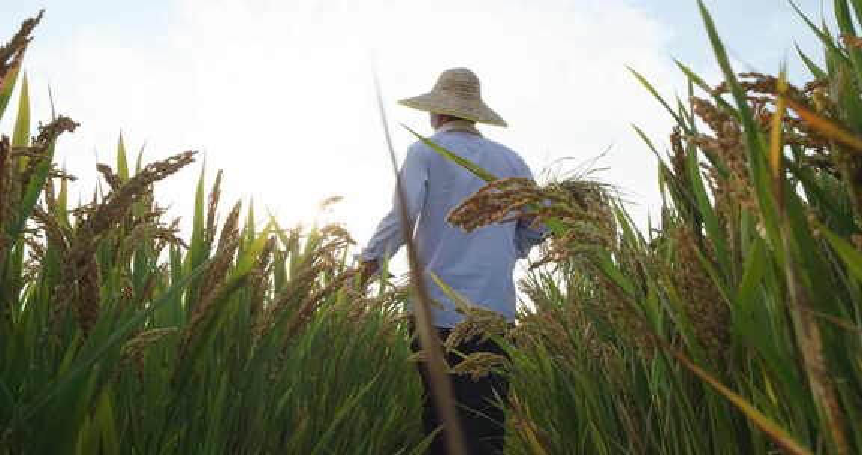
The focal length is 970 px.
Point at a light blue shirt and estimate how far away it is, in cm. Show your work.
Position in the image: (451, 243)
Opposite edges: (437, 132), (475, 304)
Size in the image = sqrt((475 - 437)^2 + (304 - 132)^2) = 176 px
Actual size ≈ 61.2 cm
Depth = focal length * actual size / size in the image = 970 * 61.2 / 176 = 337.3 cm
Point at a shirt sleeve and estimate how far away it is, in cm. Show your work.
Position in the image: (413, 204)
Opposite edges: (374, 259), (424, 153)
Size in the image = sqrt((424 - 374)^2 + (259 - 153)^2) = 117 px
Actual size ≈ 40.5 cm
Depth = focal length * actual size / size in the image = 970 * 40.5 / 117 = 335.8 cm
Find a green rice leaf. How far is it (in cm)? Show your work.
Position in the image: (23, 117)
Opposite edges: (20, 145), (26, 74)
Size in the image = sqrt((26 - 20)^2 + (145 - 74)^2) = 71 px
Actual size ≈ 13.9 cm
Depth = focal length * actual size / size in the image = 970 * 13.9 / 71 = 189.9 cm
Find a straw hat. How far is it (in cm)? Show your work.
Position in the image: (457, 98)
Opposite edges: (400, 101), (505, 120)
Size in the image = sqrt((505 - 400)^2 + (120 - 101)^2) = 107 px
Actual size ≈ 42.5 cm
Depth = focal length * actual size / size in the image = 970 * 42.5 / 107 = 385.3 cm
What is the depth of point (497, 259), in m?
3.412
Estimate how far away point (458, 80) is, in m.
3.965
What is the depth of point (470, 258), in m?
3.356
